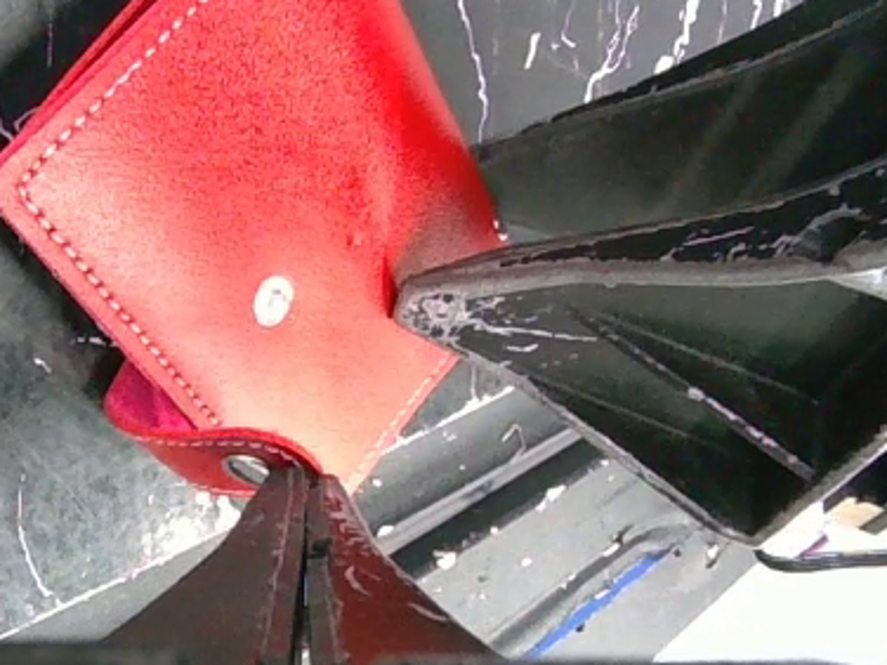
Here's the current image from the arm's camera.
### For alignment with the red card holder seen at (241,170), would you move the gripper left or right? Answer in a sentence.
To line up with the red card holder, the gripper must shift left.

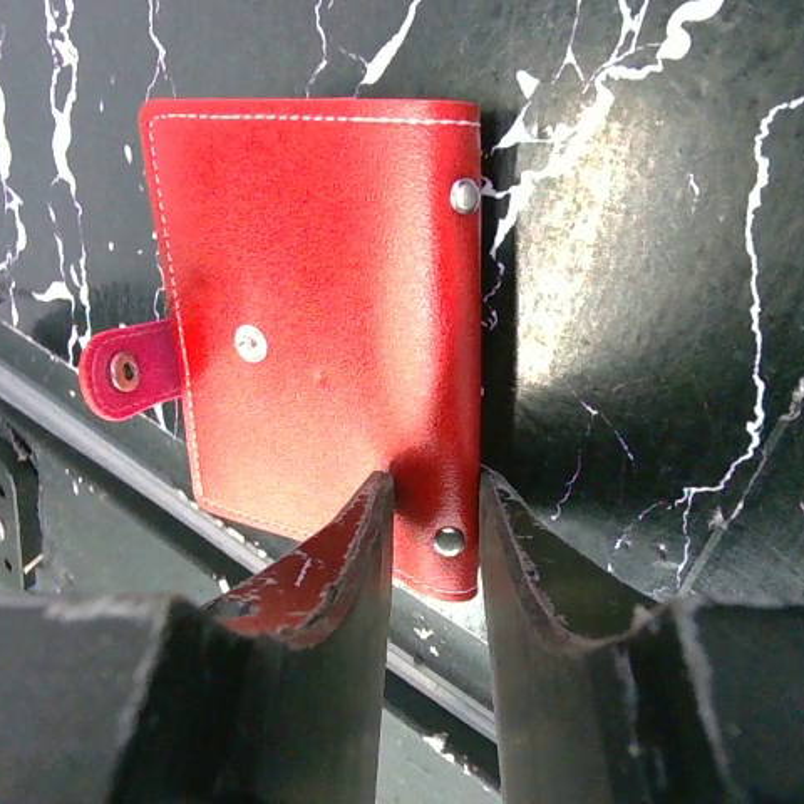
### For alignment with the metal snap seen at (123,369), would you move the gripper left or right? Answer in a sentence.
To line up with the metal snap seen at (123,369), the gripper must shift left.

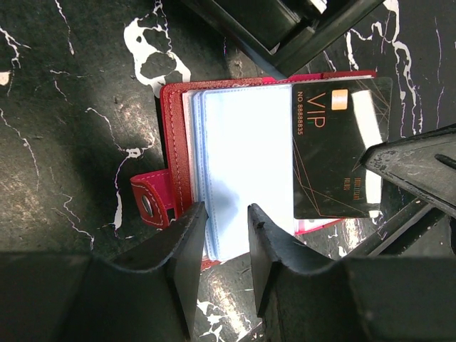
### For alignment with the red card holder seen at (162,190), would you move the gripper left or right? Answer in a sentence.
To line up with the red card holder seen at (162,190), the gripper must shift left.

